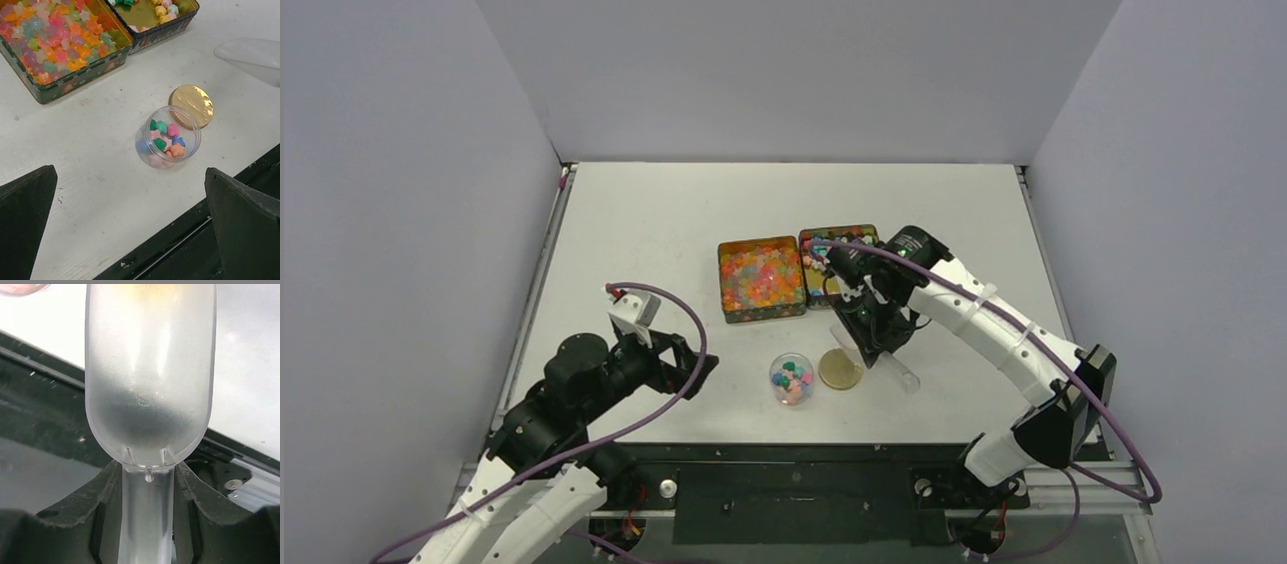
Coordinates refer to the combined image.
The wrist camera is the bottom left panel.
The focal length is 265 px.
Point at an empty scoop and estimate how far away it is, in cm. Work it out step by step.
Pixel: (148, 372)
Edges: (90, 426), (207, 426)
Apparent span = 207 - 90 = 117 px
Physical span ≈ 5.5 cm
Depth = focal length * physical span / apparent span = 265 * 5.5 / 117 = 12.5 cm
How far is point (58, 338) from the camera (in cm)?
28.9
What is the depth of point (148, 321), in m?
0.111
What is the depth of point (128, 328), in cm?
11.2
